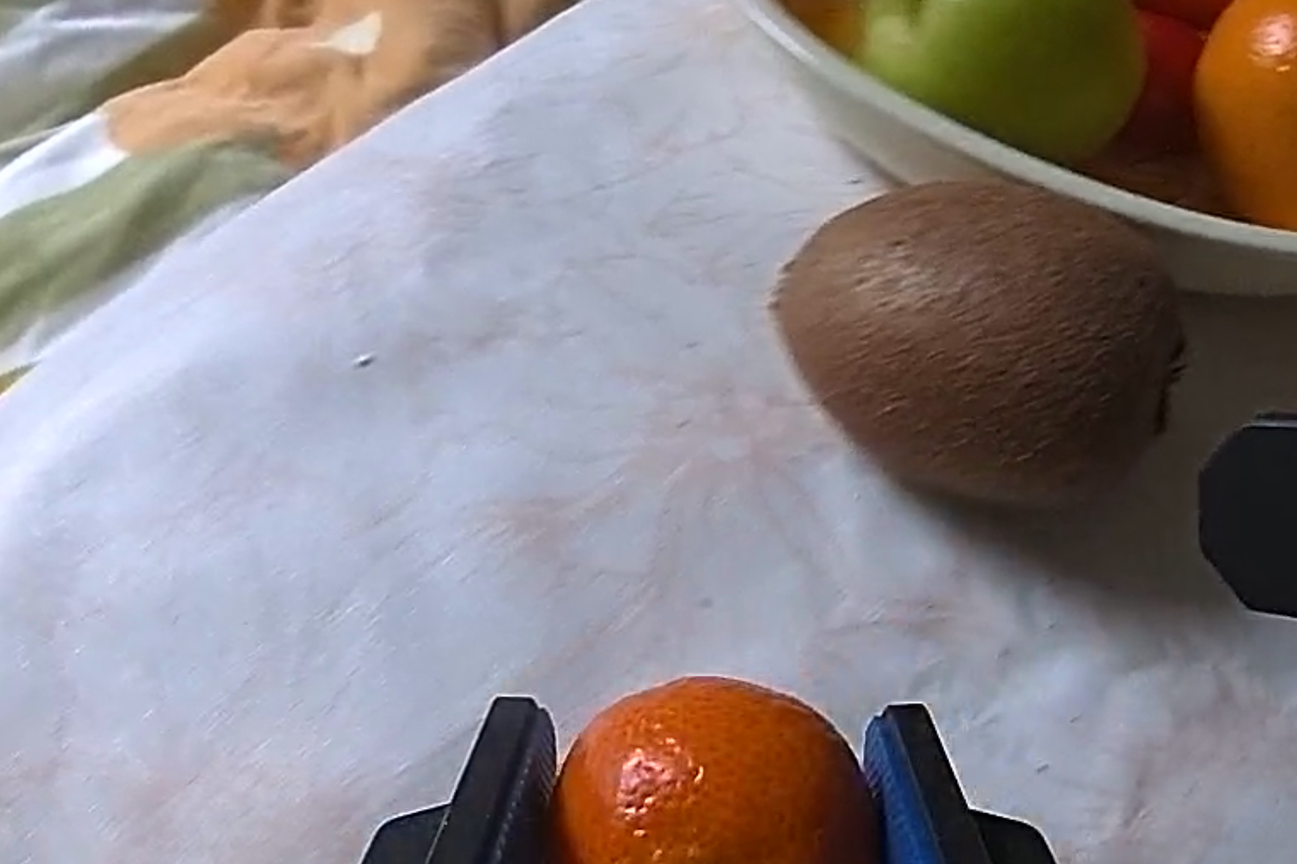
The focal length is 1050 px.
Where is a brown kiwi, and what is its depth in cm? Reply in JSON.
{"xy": [987, 340], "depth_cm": 13.7}
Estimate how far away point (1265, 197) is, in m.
0.17
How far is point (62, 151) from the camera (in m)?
0.46
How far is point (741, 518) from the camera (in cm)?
16.1
